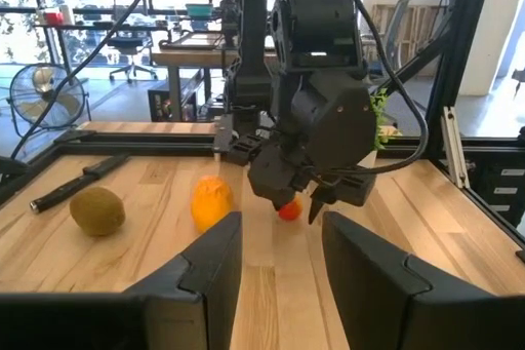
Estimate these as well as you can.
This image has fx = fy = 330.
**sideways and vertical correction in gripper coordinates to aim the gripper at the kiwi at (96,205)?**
0.212 m left; 0.130 m down.

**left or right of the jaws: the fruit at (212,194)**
Left.

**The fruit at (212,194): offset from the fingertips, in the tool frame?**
0.070 m left; 0.126 m down; 0.303 m forward.

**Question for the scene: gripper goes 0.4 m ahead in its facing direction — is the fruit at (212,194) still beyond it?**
No.

